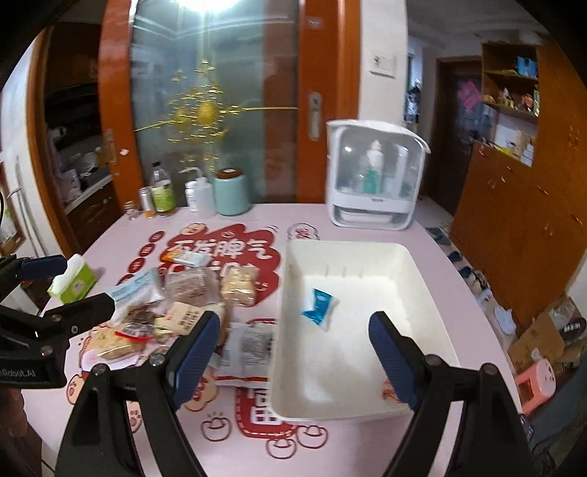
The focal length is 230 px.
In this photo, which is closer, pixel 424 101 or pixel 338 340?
pixel 338 340

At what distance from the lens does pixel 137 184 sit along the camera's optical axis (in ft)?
2.29

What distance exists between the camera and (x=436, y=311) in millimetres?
284

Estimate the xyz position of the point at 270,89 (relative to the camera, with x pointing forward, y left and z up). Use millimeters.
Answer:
(572, 75, 517)

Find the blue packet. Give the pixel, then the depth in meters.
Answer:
(319, 305), 0.387 meters

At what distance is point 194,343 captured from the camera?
0.09m

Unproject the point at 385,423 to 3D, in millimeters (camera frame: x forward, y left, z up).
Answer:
(232, -129, -243)

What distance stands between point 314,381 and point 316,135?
66.9 cm

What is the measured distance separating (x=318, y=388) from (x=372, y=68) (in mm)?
820

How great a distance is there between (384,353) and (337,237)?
0.52 metres

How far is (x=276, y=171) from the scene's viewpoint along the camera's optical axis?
29.55 inches

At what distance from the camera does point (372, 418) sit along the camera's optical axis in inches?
8.37

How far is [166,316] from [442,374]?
41.0 centimetres

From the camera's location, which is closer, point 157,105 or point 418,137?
point 418,137

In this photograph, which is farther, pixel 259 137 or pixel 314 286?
pixel 259 137

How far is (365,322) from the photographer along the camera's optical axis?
1.245 ft

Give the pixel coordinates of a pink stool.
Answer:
(536,378)

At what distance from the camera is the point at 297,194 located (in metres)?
0.78

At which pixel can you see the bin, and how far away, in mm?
(349,246), 431 mm

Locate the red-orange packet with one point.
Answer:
[389,389]

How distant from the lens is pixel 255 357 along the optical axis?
0.936 feet
